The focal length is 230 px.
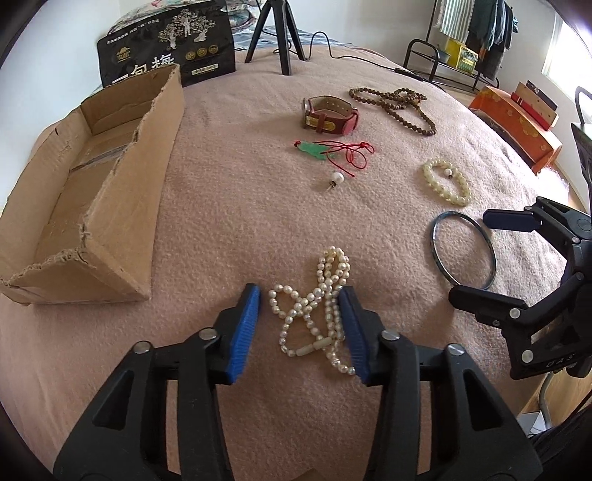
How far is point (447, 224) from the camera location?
0.488 ft

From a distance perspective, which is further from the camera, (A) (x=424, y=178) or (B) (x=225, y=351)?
(A) (x=424, y=178)

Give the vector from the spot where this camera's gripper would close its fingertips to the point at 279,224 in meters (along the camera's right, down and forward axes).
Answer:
(-0.010, -0.040, 0.009)

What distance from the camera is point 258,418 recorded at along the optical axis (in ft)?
0.267

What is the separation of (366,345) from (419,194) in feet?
0.451

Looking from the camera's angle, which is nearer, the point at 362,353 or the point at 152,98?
the point at 362,353

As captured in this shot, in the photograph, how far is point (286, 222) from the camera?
141 mm

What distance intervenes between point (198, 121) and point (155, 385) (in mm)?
240

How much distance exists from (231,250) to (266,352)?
2.41 inches

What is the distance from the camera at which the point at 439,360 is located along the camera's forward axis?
0.204ft

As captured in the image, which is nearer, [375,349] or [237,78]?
[375,349]

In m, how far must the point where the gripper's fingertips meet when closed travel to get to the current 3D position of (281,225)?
0.042

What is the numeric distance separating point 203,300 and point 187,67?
369mm

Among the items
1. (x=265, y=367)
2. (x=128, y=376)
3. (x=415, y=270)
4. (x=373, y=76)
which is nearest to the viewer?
(x=128, y=376)

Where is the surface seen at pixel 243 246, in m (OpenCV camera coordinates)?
(-0.032, 0.007, 0.131)

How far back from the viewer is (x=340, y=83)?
0.941 ft

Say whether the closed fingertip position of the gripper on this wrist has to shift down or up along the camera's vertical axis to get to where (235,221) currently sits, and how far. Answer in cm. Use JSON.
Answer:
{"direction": "up", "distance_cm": 4.2}

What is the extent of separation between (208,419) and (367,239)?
12.5 centimetres

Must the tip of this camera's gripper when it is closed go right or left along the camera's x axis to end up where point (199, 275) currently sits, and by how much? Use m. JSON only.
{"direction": "left", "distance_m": 0.055}

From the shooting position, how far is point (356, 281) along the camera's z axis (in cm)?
12.2

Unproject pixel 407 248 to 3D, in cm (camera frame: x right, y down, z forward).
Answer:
(7.1, 1.0, 13.5)

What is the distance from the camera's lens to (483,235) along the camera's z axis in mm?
145

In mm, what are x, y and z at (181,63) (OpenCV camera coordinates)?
(-188, -277, 257)

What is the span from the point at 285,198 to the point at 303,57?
40.8 centimetres

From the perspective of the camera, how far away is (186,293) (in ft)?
0.373

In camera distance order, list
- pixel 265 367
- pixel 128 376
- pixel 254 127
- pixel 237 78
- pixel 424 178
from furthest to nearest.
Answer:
1. pixel 237 78
2. pixel 254 127
3. pixel 424 178
4. pixel 265 367
5. pixel 128 376

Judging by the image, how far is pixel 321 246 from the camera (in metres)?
0.133
